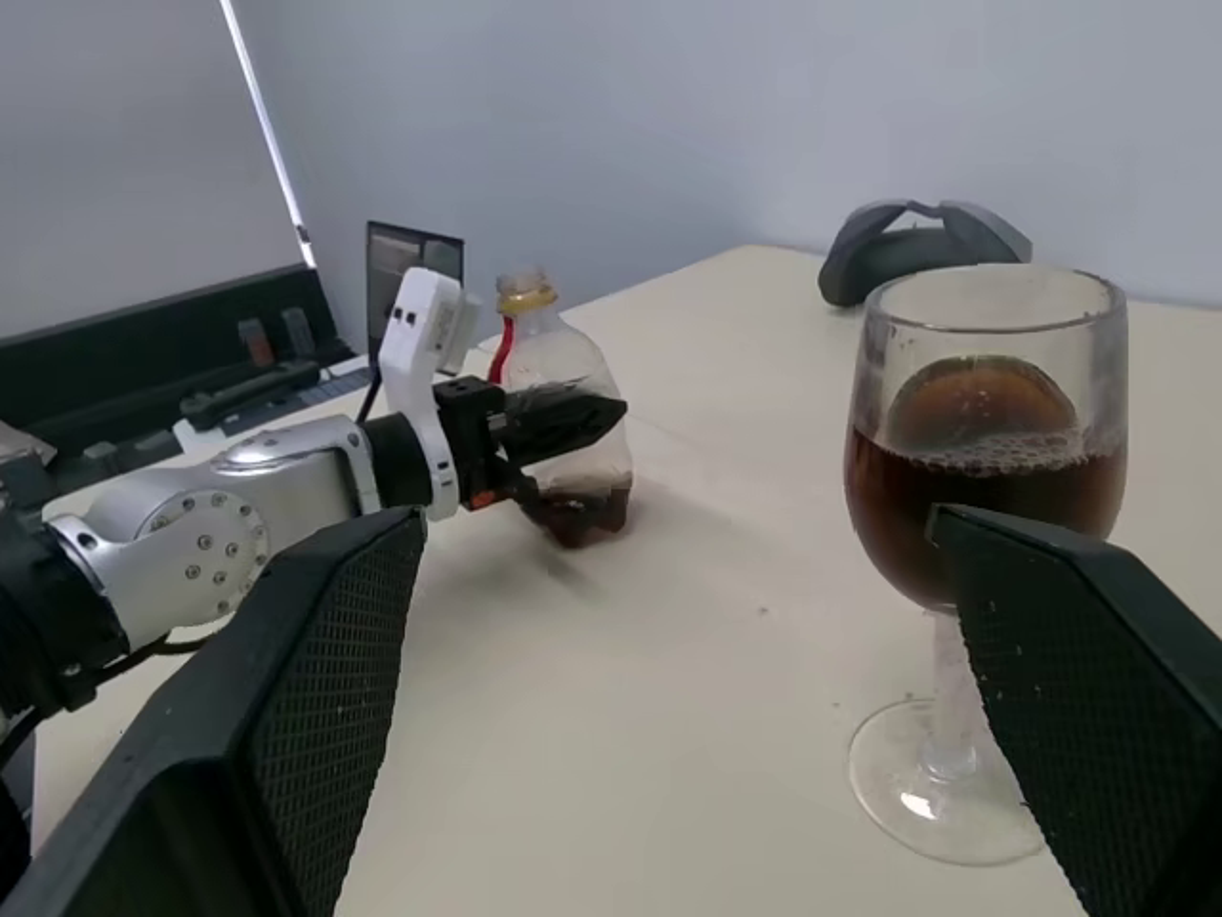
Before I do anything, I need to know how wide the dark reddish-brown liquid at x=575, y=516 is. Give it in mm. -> ~31 mm
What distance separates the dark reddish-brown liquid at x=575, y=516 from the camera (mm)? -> ~425 mm
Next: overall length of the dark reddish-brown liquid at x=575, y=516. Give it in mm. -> ~53 mm
